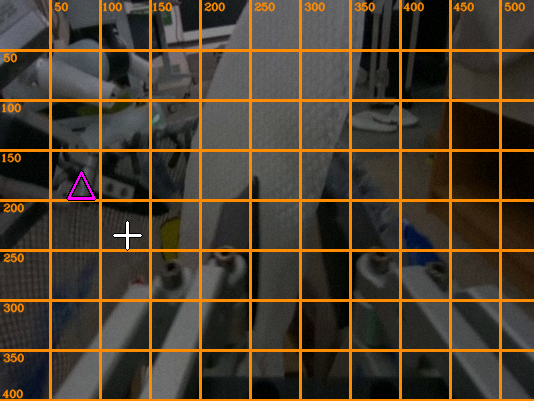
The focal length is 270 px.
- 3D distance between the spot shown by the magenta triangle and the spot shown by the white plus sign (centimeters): 6
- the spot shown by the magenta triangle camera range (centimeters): 19
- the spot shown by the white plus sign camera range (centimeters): 24
